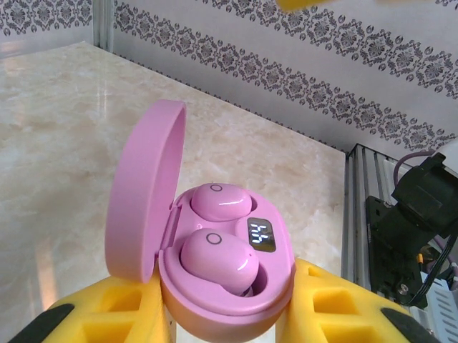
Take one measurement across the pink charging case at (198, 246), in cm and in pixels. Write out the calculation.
Actual size ≈ 5.4 cm
Edge pixels: (120, 158), (269, 327)
Apparent size = √((269 − 120)² + (327 − 158)²) = 225 px
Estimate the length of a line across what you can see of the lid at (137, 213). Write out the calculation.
Actual size ≈ 4.7 cm
Edge pixels: (122, 277), (164, 100)
Apparent size = √((164 − 122)² + (277 − 100)²) = 182 px
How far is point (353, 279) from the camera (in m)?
0.367
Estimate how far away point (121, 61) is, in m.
0.691
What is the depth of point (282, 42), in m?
0.629
